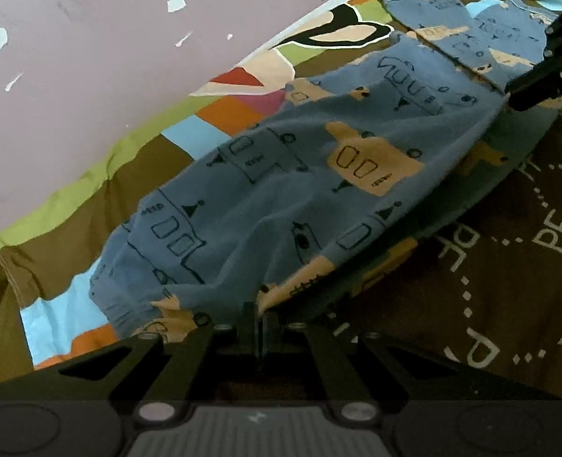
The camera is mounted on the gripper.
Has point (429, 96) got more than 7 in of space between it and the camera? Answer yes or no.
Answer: Yes.
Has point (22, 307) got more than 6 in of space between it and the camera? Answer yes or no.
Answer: Yes.
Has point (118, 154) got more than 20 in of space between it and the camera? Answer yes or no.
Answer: No.
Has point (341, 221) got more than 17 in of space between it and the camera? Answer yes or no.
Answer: No.
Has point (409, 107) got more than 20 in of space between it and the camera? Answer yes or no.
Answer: No.
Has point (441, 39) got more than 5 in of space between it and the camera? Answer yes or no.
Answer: Yes.
